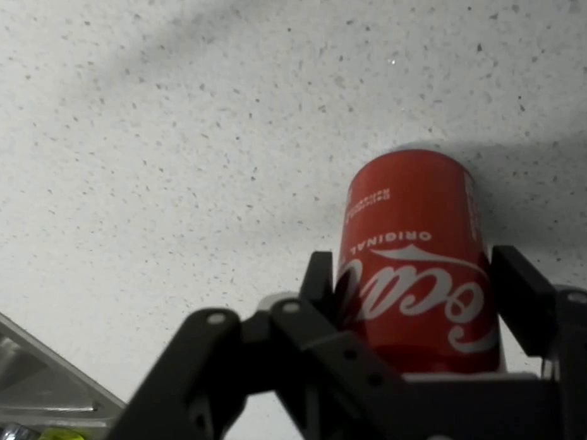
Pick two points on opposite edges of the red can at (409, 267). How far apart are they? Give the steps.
True span ≈ 4.8 cm
Endpoints: (348, 278), (484, 254)
Span in the image = sqrt((484 - 348)^2 + (278 - 254)^2) = 138 px
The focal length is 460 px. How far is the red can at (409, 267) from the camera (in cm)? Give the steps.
Depth = focal length * true span / span in the image = 460 * 4.8 / 138 = 16.0 cm
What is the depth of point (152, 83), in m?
0.205
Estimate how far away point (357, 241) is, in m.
0.160
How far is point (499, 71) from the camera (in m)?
0.165
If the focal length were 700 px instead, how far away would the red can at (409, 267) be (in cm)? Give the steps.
Depth = focal length * true span / span in the image = 700 * 4.8 / 138 = 24.3 cm
